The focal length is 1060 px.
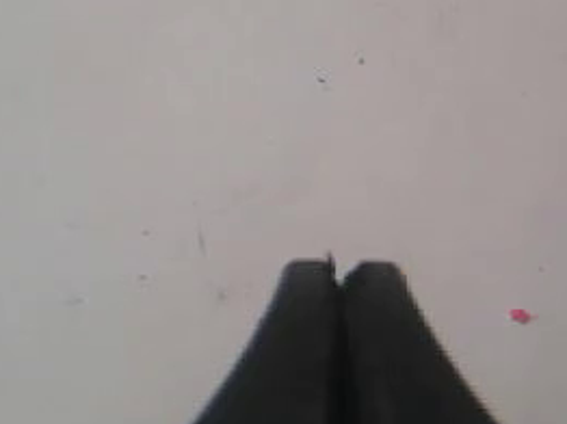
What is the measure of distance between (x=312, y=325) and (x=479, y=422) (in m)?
0.020

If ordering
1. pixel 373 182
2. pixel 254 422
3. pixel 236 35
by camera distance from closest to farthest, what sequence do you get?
1. pixel 254 422
2. pixel 373 182
3. pixel 236 35

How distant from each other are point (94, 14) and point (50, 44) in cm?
1.9

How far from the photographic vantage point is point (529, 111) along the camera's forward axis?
1.040ft

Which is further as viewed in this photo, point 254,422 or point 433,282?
point 433,282

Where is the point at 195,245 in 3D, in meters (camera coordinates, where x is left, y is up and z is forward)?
(0.023, -0.008, 0.281)

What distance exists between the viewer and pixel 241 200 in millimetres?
291

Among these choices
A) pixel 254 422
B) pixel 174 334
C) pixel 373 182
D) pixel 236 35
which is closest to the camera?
pixel 254 422

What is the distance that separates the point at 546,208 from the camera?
29.4 cm

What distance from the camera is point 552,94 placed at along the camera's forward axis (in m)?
0.322

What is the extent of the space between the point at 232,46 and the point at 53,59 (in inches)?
2.13

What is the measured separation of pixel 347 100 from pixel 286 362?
226 mm

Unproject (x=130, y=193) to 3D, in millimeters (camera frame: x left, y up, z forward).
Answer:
(41, 5, 290)

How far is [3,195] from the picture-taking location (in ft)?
0.946

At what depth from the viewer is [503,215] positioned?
292mm

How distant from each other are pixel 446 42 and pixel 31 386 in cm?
16.4

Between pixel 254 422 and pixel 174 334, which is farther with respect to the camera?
pixel 174 334

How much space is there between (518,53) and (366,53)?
49 millimetres

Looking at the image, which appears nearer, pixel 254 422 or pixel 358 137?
pixel 254 422

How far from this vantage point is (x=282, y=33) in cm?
33.4

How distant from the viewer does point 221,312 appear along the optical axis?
0.269 metres

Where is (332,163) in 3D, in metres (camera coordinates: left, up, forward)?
(-0.014, 0.014, 0.300)

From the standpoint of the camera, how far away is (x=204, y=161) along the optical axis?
29.9cm
